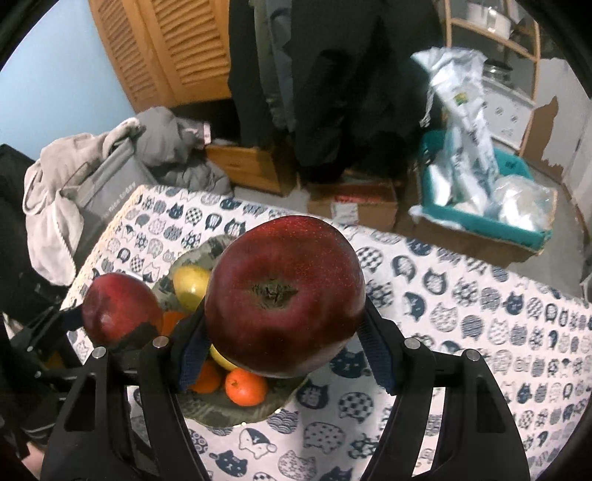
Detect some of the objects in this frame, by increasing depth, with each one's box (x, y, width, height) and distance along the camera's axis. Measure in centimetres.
yellow lemon: [210, 344, 27, 27]; 21.4 cm
green plate: [152, 235, 154, 193]; 21.6 cm
yellow lemon: [172, 265, 39, 46]; 26.8 cm
black coat: [228, 0, 46, 148]; 53.4 cm
cardboard box: [306, 173, 92, 59]; 62.7 cm
wooden drawer: [206, 142, 90, 53]; 78.1 cm

